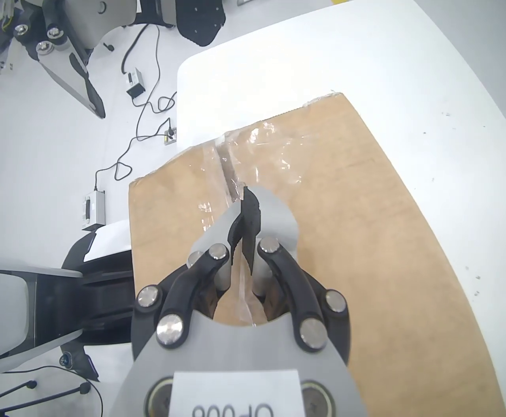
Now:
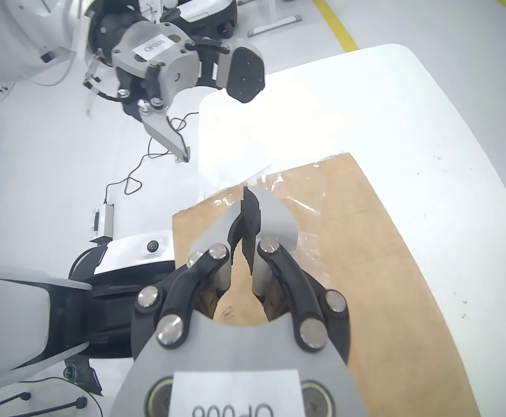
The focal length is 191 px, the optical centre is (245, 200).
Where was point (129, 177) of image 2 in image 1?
[119, 162]
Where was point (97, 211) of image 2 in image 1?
[88, 198]
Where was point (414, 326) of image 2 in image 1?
[427, 309]
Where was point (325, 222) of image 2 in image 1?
[310, 180]
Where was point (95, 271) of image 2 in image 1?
[85, 259]
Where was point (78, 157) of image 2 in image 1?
[66, 144]
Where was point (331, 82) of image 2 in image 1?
[323, 36]
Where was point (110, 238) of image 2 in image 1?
[102, 225]
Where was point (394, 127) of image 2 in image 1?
[396, 82]
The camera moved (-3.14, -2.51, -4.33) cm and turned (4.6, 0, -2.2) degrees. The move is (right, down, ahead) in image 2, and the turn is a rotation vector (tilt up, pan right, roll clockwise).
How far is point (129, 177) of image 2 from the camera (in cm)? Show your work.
Match in image 1: (119, 162)
Lens distortion: small
With the camera's turn undone = (119, 162) rotated by (-4.6, 0, 2.2) degrees = (122, 173)
Shift in x = 122 - 129 = -7 px, too small to triangulate
Depth by eye ~ 135.2 cm
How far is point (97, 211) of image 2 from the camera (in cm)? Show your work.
Match in image 1: (88, 198)
Lens distortion: small
With the camera's turn undone = (88, 198) rotated by (-4.6, 0, 2.2) degrees = (88, 207)
Shift in x = 88 - 97 = -9 px, too small to triangulate
Depth by eye ~ 124.3 cm
